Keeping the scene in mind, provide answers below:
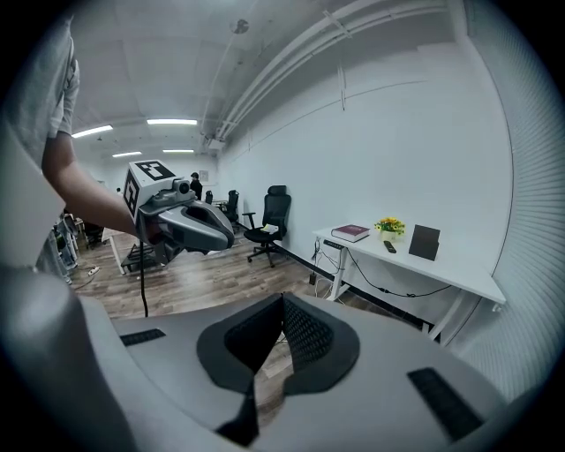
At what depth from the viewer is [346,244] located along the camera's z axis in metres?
0.751

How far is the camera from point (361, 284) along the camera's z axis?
123.3cm

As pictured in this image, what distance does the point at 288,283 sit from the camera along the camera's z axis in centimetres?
151.4

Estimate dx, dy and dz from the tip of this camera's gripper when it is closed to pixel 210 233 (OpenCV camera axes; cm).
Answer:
(-8.2, -4.6, 4.6)

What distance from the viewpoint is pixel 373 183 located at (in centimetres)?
104.8

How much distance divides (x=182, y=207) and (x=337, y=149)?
1.567 metres

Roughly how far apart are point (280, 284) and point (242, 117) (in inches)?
133.00

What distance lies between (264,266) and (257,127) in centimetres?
289.5

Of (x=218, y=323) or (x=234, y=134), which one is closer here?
(x=218, y=323)

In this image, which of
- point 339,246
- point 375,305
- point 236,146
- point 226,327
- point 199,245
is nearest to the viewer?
point 226,327

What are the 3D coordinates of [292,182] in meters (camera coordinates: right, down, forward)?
(0.145, -0.681, 1.928)

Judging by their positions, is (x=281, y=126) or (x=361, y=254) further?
(x=281, y=126)

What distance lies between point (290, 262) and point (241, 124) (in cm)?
394.5

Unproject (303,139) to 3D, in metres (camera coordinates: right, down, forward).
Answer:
(0.279, -1.222, 1.627)

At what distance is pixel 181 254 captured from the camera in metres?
2.022

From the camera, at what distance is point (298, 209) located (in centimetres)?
190.1

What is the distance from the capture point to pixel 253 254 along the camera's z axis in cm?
206.0

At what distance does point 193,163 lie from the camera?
4491 millimetres

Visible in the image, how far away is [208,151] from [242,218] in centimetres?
352.6

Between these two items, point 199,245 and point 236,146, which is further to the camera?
point 236,146

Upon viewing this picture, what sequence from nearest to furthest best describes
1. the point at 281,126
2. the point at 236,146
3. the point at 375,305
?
the point at 375,305 < the point at 281,126 < the point at 236,146

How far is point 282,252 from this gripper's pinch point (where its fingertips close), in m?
2.186

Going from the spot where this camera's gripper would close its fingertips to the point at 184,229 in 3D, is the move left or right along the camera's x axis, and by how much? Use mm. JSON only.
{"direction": "left", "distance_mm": 115}

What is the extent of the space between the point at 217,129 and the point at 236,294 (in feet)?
14.498

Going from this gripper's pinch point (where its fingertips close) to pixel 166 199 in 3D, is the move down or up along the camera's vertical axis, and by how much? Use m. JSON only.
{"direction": "up", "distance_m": 0.093}

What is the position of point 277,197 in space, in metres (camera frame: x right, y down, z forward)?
(-0.085, -0.490, 2.097)

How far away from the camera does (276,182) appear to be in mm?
2244
